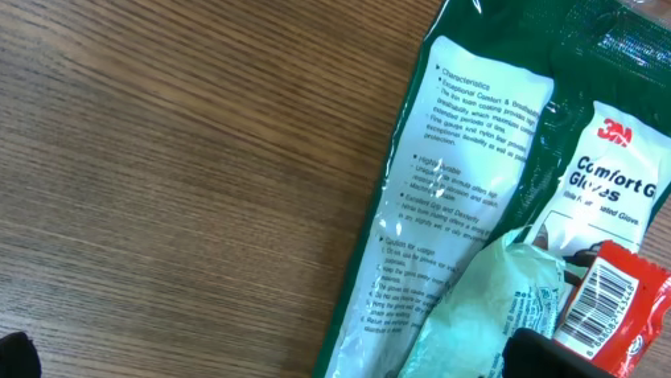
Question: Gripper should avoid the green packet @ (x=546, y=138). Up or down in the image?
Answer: down

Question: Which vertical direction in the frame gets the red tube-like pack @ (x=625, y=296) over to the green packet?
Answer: up

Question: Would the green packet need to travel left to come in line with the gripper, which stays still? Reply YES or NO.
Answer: YES

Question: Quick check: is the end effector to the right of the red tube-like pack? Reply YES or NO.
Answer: NO

